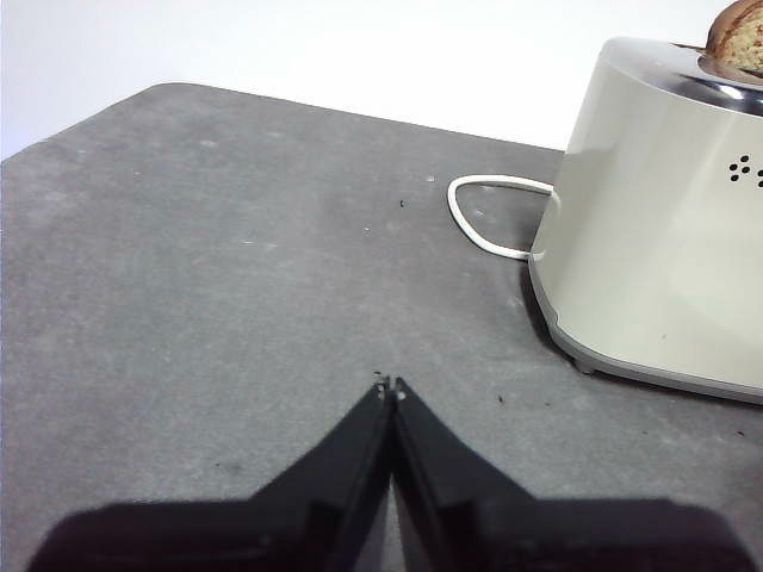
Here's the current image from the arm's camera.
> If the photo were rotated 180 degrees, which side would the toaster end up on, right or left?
left
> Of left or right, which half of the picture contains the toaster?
right
